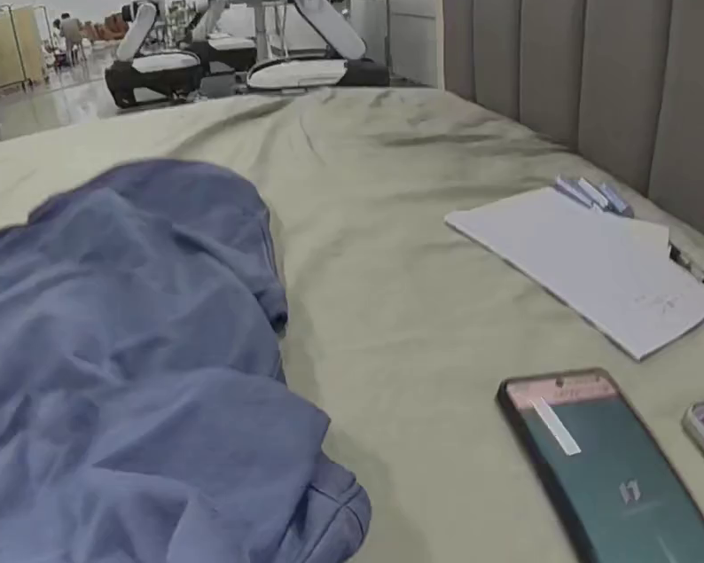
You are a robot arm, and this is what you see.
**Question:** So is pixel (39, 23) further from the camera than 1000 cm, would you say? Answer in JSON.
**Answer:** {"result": false}

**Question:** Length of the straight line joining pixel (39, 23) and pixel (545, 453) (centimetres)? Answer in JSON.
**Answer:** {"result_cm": 861}

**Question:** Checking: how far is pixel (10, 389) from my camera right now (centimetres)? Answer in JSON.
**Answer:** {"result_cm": 22}

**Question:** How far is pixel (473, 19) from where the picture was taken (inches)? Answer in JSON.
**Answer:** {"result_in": 36}

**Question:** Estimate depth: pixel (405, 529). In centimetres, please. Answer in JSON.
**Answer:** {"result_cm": 19}

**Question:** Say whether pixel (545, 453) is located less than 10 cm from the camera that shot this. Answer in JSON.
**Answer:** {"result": false}

